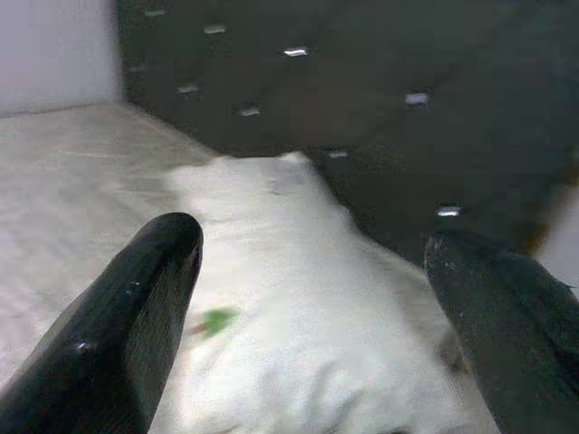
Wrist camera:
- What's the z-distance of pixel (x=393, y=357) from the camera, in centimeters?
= 46.6
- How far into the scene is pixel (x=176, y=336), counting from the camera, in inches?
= 3.4
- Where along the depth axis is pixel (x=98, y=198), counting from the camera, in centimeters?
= 85.9
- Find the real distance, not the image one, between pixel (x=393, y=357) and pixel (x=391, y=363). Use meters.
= 0.010
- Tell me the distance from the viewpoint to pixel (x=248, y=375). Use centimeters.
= 42.8
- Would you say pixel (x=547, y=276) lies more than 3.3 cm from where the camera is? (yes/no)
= Yes
